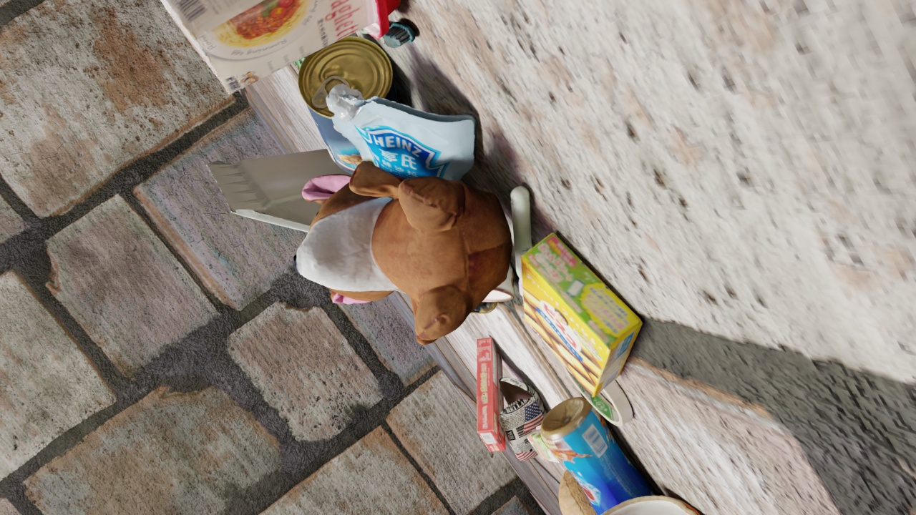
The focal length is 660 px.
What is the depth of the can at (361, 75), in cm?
56.7
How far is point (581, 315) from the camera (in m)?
0.469
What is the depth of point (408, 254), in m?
0.439
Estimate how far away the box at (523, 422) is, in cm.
97.5
